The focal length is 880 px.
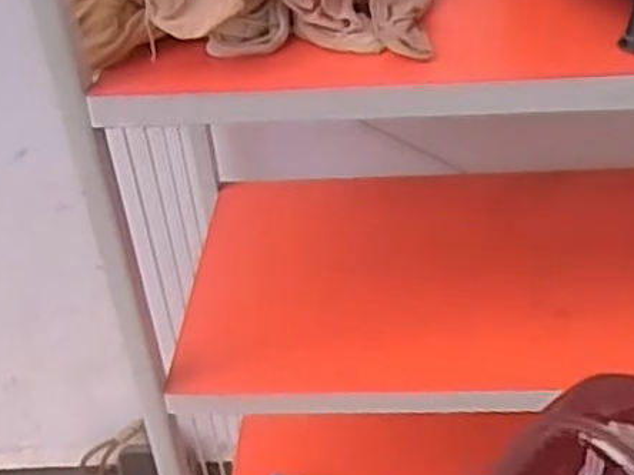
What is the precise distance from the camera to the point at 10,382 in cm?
88.0

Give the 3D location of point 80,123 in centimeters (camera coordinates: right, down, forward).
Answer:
(-11.1, -5.4, 40.7)

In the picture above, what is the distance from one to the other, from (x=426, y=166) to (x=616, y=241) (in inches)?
6.69

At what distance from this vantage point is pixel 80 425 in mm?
935

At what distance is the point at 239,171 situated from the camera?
2.450 ft

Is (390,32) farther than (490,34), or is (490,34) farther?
(490,34)

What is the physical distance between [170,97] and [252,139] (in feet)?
1.050

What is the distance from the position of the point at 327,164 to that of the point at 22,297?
0.331 m

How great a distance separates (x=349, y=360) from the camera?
0.571 m

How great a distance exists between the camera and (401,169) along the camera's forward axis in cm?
73.3

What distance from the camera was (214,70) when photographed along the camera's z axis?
0.426 meters

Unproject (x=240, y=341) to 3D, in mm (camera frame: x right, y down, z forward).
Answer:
(-49, 67, 563)

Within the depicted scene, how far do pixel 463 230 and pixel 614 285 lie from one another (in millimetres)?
111

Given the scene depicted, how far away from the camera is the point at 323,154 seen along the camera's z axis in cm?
74.5

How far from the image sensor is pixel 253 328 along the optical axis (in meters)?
0.571

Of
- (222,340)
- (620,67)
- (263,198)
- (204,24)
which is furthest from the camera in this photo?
(263,198)

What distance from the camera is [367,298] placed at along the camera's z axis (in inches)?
23.61

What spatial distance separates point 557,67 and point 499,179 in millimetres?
202

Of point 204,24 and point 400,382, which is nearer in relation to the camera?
point 204,24

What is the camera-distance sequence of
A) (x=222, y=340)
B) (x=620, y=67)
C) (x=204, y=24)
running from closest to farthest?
(x=204, y=24) < (x=620, y=67) < (x=222, y=340)

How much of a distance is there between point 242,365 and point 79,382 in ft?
1.376

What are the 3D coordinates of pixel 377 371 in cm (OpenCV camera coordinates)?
(3.9, 8.7, 57.0)

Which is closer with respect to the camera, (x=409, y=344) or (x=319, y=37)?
(x=319, y=37)
